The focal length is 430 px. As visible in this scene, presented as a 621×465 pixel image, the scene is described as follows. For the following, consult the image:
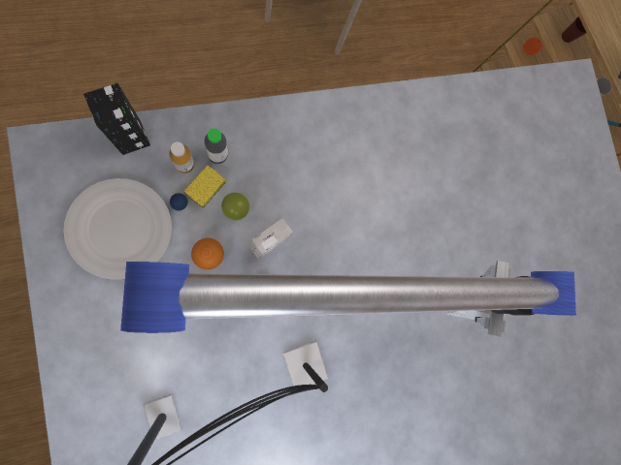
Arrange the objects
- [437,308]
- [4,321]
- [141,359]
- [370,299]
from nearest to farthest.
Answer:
[370,299]
[437,308]
[141,359]
[4,321]

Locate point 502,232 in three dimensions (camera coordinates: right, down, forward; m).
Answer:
(0.536, -0.001, 1.215)

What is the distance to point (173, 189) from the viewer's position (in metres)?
1.086

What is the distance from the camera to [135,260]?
1043 millimetres

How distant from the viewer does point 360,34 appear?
2234 millimetres

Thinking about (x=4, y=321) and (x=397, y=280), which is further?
(x=4, y=321)

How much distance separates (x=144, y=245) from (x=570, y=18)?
183.9cm

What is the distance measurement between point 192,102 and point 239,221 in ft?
3.868

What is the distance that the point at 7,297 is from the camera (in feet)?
5.994

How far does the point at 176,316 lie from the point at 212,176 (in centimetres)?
73.8

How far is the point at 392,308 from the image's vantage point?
1.583 ft

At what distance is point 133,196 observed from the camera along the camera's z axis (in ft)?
3.479

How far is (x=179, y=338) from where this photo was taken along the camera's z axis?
104.6 centimetres

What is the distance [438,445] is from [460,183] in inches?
27.39

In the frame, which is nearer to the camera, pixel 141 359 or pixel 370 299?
pixel 370 299

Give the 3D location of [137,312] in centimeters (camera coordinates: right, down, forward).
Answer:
(-14.5, 6.7, 36.5)

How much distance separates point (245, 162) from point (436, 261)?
57.3 cm

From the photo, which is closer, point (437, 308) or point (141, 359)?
point (437, 308)

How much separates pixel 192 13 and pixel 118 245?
1.529 meters

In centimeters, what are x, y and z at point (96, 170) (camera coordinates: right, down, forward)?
(-52.3, -15.3, 106.3)

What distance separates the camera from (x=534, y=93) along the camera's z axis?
1286 millimetres

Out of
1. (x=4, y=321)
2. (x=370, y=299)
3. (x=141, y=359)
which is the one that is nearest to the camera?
(x=370, y=299)

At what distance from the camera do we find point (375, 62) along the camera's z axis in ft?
7.308
